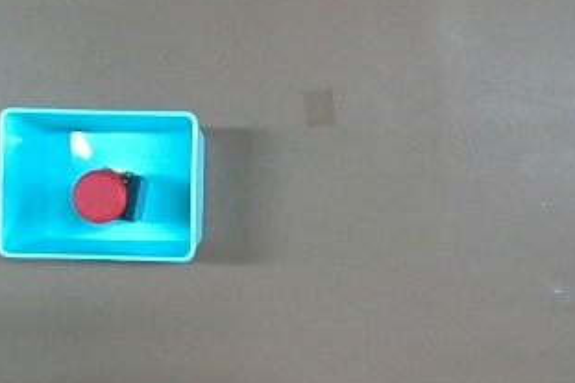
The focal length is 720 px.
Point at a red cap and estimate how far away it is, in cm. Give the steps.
Pixel: (102, 193)
Endpoints: (73, 196), (126, 196)
Size in the image = 126 - 73 = 53 px
Physical size ≈ 3.8 cm
Depth = focal length · physical size / size in the image = 720 · 3.8 / 53 = 51.6 cm
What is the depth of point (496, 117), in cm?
58.5
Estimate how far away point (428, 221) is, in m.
0.586
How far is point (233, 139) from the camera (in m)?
0.585
